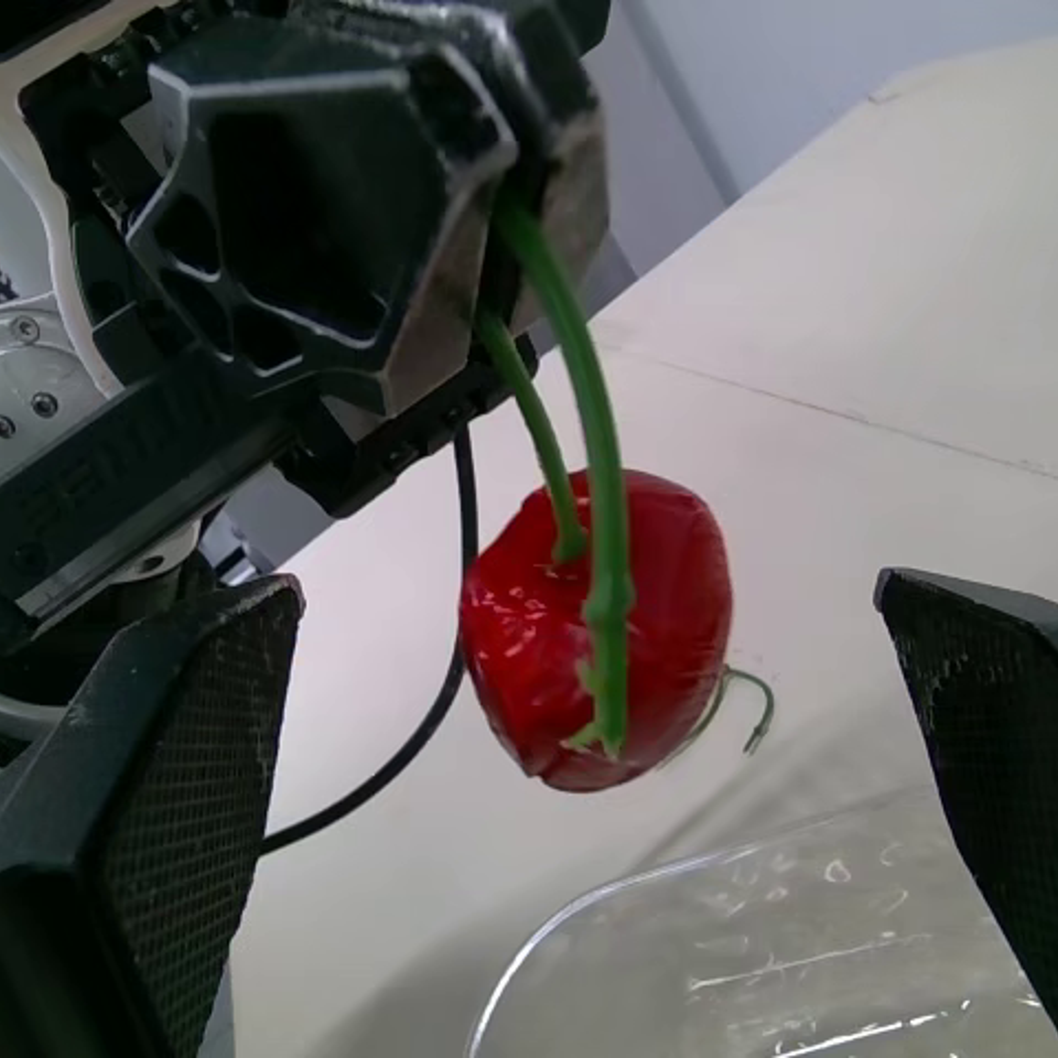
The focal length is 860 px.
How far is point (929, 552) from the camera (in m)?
0.335
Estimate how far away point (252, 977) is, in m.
0.379
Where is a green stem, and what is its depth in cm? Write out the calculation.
Pixel: (571, 541)
Edges: (493, 314), (575, 558)
Span in the image = √((575 − 493)² + (558 − 314)²) = 257 px
True span ≈ 2.5 cm
Depth = focal length × true span / span in the image = 860 × 2.5 / 257 = 8.4 cm
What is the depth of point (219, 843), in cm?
7.4
